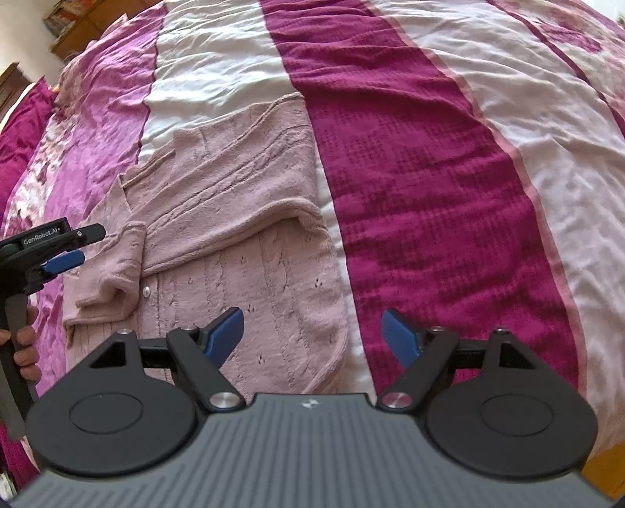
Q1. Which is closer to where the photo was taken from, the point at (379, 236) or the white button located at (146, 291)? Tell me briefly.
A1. The point at (379, 236).

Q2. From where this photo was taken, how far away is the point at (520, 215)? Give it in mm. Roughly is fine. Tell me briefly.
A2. Somewhere near 216 millimetres.

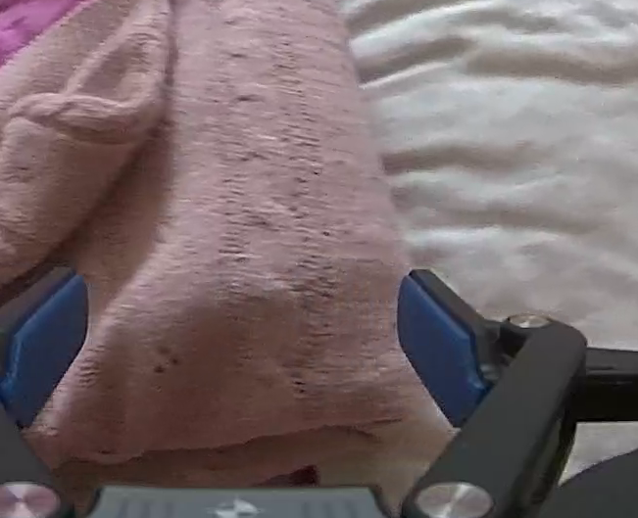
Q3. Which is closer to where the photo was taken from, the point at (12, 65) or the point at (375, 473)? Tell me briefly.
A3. The point at (375, 473).

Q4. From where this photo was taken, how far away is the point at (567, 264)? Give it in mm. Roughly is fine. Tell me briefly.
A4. Somewhere near 252 millimetres.

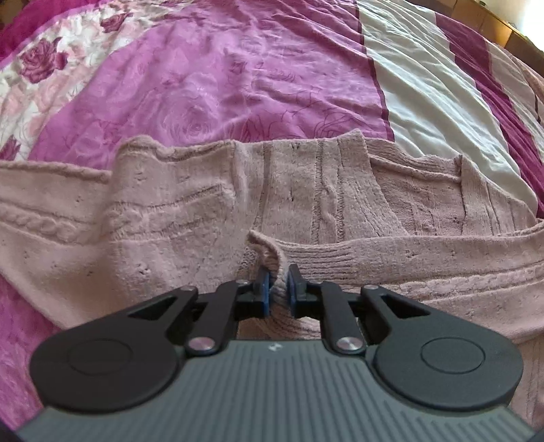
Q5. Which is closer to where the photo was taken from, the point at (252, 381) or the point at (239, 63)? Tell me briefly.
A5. The point at (252, 381).

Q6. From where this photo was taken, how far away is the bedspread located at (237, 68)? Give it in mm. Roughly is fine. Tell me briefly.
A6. Somewhere near 290 millimetres.

